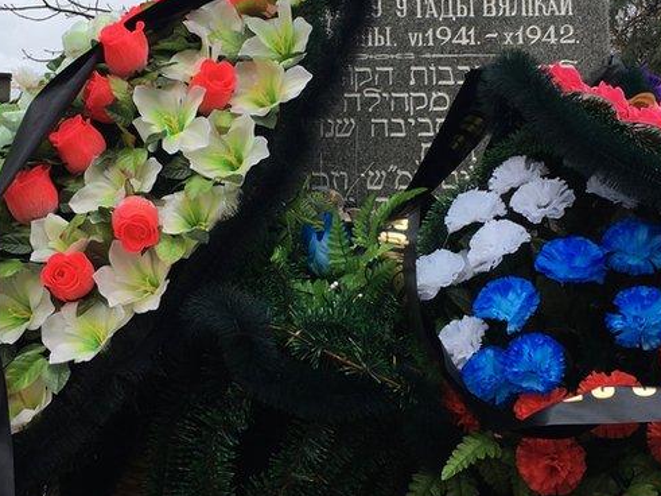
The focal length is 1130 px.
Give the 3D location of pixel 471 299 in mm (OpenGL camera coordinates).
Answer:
(248, -91, -1985)

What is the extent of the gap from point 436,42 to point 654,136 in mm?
1839

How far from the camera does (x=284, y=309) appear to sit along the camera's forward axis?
6.49ft

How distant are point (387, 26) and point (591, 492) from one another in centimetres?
213

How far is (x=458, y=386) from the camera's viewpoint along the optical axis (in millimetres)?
1861

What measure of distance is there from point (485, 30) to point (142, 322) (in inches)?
82.4

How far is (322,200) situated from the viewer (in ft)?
7.99

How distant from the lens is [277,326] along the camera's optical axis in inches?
73.3

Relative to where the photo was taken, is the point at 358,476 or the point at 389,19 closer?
the point at 358,476

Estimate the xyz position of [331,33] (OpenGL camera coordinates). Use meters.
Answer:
(0.00, 0.43, -2.26)

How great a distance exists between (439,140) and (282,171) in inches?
15.3

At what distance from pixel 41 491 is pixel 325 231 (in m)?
0.72

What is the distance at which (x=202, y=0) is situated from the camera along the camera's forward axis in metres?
2.35

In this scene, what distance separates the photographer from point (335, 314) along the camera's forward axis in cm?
190

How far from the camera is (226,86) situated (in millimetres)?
2163

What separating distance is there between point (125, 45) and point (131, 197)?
35cm

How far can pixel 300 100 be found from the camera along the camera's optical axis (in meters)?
2.14

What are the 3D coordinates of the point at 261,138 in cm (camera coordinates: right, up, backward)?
(-13, 20, -207)

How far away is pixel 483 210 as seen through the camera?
79.7 inches

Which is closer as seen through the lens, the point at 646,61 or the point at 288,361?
the point at 288,361

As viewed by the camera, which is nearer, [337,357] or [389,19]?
[337,357]

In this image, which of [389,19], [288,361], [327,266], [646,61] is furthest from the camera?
[646,61]

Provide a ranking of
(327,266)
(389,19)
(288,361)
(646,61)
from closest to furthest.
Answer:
(288,361), (327,266), (389,19), (646,61)
